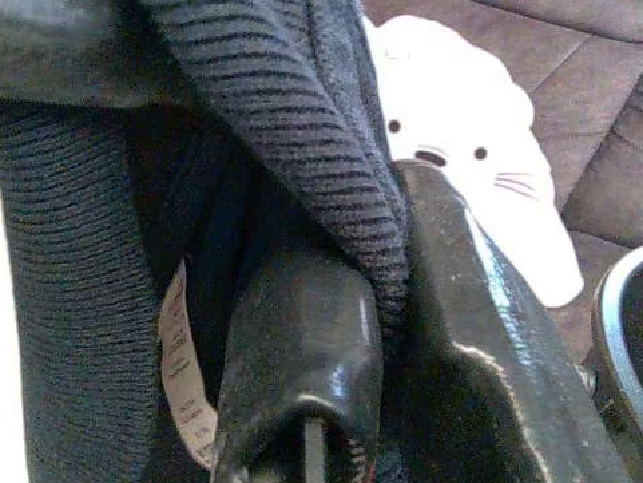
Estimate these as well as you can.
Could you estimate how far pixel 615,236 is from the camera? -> ~890 mm
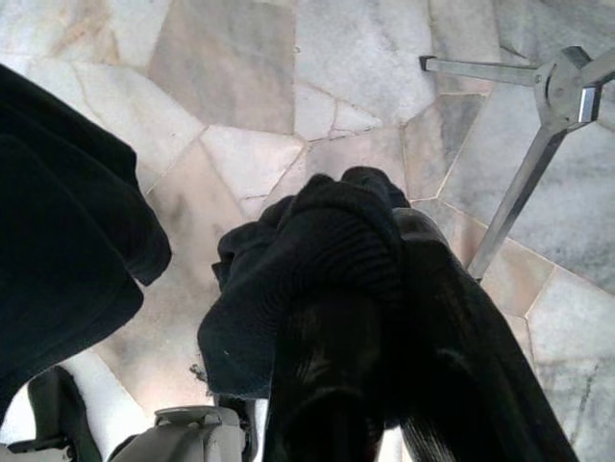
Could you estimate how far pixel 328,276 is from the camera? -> ~61 mm
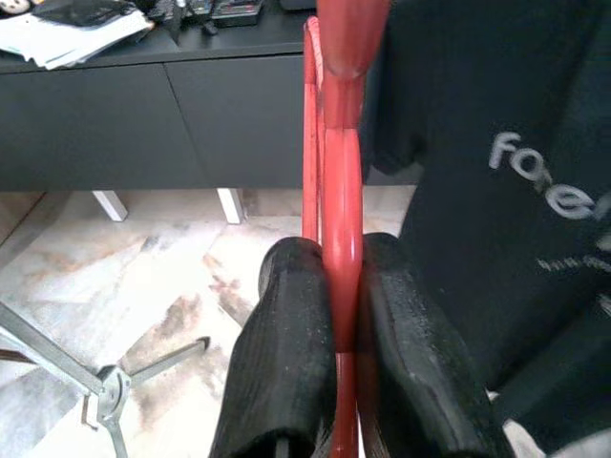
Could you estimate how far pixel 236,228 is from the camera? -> ~1119 mm
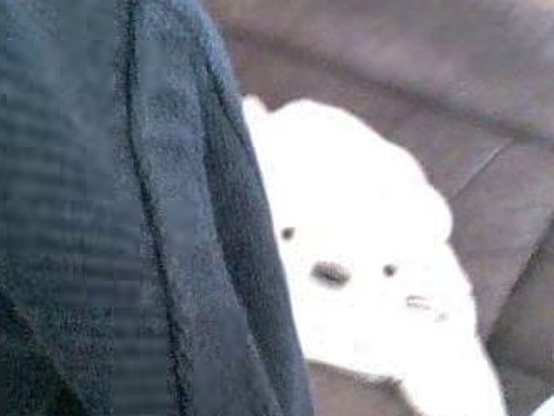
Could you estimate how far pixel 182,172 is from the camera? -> ~66 mm
